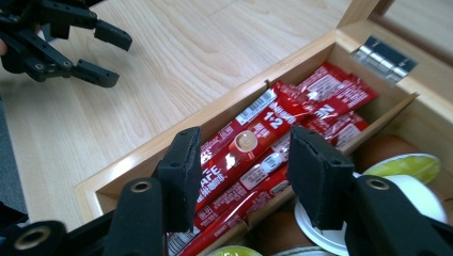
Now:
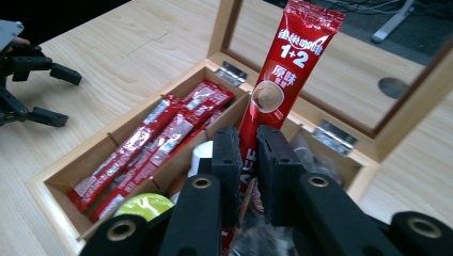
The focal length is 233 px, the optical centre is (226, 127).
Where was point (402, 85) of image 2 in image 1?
out of view
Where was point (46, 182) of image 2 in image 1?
[98, 192]
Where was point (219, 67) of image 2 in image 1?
[359, 46]
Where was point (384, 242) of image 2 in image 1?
on the gripper
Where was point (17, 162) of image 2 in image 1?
[76, 136]
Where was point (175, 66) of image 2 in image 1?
[269, 37]
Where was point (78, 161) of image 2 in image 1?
[142, 166]
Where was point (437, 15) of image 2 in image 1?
out of view
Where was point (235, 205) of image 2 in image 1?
on the gripper
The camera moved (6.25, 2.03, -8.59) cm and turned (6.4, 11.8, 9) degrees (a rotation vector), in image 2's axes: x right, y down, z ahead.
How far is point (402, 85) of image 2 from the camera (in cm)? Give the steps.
In image 1: out of view, so can't triangulate
Depth by eye ≈ 37.0 cm
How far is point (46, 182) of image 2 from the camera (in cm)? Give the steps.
In image 1: (98, 192)
Lens distortion: small
Without the rotation = (98, 192) rotated by (-6.4, -11.8, -9) degrees = (35, 261)
Disparity in y = 261 - 182 = 79 px
Pixels from centre = 261 - 127 = 134 px
Depth = (focal length * move down - pixels from centre * move ahead) / disparity = (233 * 2.03 - 134 * (-8.59)) / 79 = (472.99 - (-1151.06)) / 79 = 1624.05 / 79 = 20.6 cm
